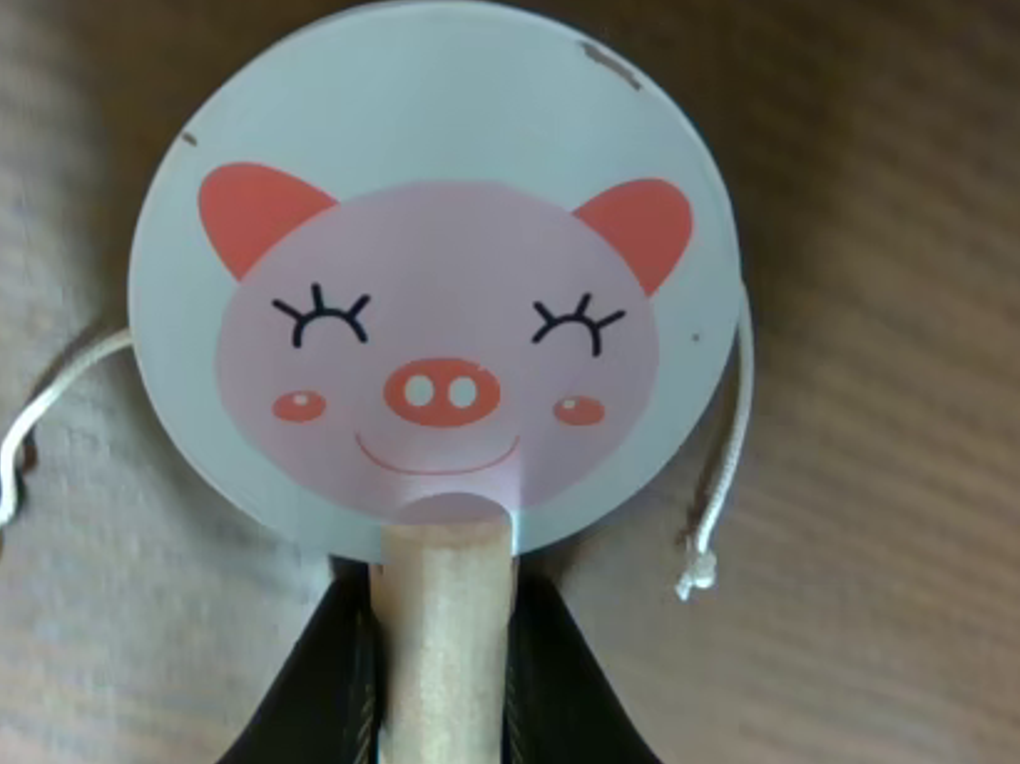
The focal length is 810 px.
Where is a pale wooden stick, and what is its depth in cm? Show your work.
Pixel: (446, 576)
Opposite edges: (389, 645), (506, 645)
Apparent size = 506 - 389 = 117 px
Real size ~ 1.1 cm
Distance = focal length * real size / apparent size = 810 * 1.1 / 117 = 7.6 cm
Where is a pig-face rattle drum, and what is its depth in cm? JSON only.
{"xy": [439, 324], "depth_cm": 6.4}
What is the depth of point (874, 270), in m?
0.076
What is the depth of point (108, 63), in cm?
6.5
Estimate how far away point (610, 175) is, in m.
0.060
